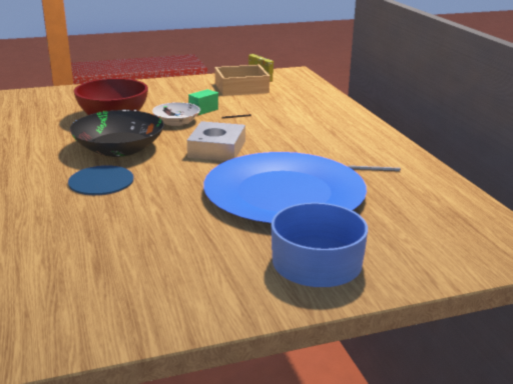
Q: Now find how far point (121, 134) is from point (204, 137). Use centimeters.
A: roughly 17 cm
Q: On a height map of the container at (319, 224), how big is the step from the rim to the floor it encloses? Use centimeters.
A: roughly 5 cm
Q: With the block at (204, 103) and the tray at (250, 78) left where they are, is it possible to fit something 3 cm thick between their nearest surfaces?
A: yes
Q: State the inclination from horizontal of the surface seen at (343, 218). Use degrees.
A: roughly 89 deg
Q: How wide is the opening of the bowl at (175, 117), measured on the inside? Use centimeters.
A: roughly 9 cm
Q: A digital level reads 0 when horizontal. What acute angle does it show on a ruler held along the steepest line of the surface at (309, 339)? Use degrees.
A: roughly 90 deg
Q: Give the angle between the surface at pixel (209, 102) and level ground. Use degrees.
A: roughly 90 deg
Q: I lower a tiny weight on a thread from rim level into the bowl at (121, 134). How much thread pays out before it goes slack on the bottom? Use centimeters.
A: roughly 3 cm
